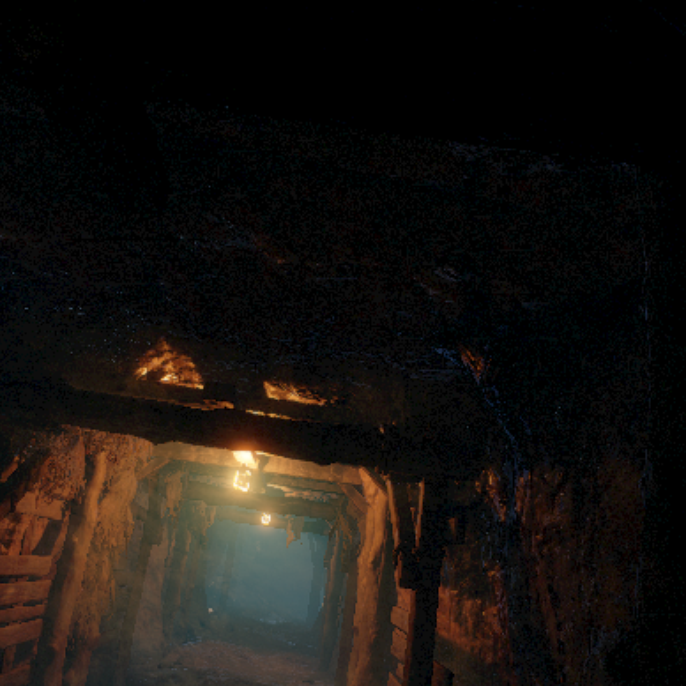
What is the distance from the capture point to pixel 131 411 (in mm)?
4852

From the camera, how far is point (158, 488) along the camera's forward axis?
33.3 feet

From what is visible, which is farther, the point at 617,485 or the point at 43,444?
the point at 43,444

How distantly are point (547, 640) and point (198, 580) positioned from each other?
18243mm

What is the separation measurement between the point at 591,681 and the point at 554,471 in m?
1.27

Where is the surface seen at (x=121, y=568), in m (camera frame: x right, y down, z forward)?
(-4.10, 4.17, 9.68)

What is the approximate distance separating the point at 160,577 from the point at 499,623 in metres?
11.0

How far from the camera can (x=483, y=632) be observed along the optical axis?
5068 millimetres

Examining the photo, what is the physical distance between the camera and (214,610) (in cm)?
2430

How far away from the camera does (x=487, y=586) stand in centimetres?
510

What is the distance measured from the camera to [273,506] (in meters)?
11.2

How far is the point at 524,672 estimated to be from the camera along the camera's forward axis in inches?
156

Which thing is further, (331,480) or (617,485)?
(331,480)

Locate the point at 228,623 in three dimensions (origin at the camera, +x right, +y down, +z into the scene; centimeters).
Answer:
(-445, 1098, 2050)

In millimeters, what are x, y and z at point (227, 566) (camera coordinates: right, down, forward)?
(-5303, 10285, 24389)

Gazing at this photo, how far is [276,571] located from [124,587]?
19.4 metres

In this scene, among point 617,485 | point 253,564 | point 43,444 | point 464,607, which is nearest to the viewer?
point 617,485

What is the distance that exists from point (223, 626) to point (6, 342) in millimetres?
17411

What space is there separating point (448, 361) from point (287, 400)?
1777mm

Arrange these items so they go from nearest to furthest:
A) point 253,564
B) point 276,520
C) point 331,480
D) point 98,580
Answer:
point 98,580
point 331,480
point 276,520
point 253,564

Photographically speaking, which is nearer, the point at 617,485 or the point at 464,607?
the point at 617,485

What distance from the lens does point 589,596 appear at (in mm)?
3071

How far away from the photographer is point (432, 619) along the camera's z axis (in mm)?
4693
